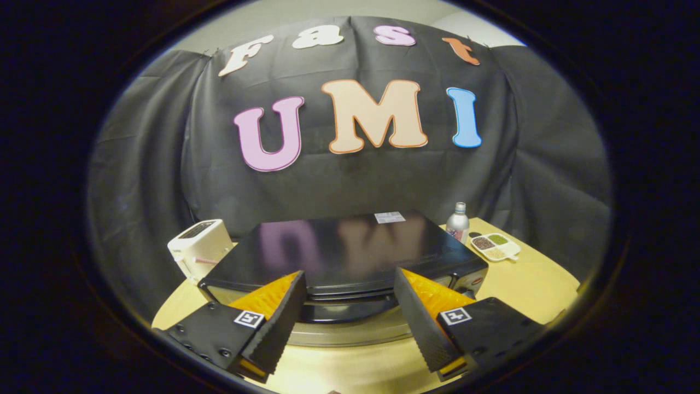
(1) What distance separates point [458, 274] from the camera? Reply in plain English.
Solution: The camera depth at point [458, 274] is 14.2 cm.
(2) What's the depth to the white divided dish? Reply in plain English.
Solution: The depth of the white divided dish is 42.2 cm.
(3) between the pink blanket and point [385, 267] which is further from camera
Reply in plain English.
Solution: I can't find the pink blanket in this picture.
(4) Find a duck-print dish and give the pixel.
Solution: I can't answer that: there isn't a duck-print dish in the photo.
